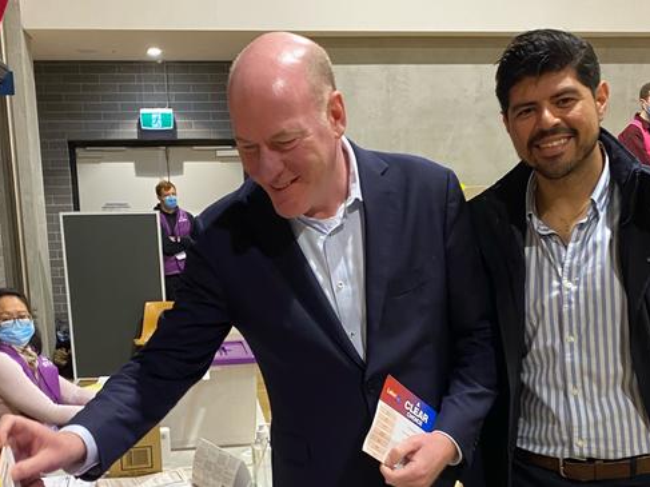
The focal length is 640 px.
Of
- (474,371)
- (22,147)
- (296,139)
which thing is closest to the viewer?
(296,139)

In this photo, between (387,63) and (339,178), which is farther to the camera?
(387,63)

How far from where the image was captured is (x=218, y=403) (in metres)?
2.19

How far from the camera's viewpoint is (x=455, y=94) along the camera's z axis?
6.37 meters

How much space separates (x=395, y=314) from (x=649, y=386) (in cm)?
55

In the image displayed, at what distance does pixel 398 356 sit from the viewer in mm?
1104

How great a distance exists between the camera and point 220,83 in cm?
712

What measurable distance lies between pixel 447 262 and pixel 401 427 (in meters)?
0.30

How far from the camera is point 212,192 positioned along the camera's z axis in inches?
294

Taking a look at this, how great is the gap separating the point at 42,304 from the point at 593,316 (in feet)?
16.5

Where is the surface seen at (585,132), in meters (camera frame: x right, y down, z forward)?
(0.50, -0.21, 1.21)

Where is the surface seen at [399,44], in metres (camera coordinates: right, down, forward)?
(0.74, -1.96, 6.28)

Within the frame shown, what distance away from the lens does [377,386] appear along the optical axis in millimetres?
1101

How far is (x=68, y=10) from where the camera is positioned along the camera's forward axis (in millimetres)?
5606

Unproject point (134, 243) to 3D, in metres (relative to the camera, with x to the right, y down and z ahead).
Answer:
(-1.42, 0.00, 4.80)

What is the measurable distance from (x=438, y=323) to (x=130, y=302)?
4.05m

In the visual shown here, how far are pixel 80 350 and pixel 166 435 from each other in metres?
3.07

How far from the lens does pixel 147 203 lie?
738cm

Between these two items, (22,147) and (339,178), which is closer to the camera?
(339,178)

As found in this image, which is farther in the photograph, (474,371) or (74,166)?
(74,166)

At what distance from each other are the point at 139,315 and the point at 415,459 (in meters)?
4.12

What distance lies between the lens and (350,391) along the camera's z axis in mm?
1119

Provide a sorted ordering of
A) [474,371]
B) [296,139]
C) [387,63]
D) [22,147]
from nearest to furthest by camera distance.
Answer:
[296,139] → [474,371] → [22,147] → [387,63]
